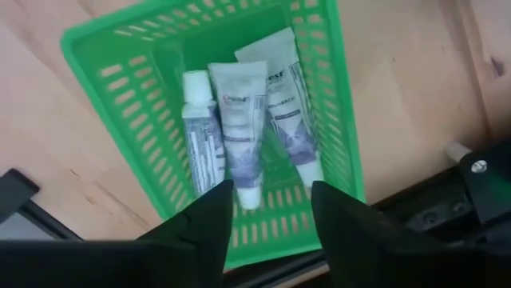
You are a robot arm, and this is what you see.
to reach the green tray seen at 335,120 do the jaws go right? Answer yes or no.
yes
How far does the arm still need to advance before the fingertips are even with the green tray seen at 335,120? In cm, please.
around 3.4 centimeters
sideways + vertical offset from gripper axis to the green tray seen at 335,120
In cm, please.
right by 3.2 centimeters, up by 2.1 centimeters
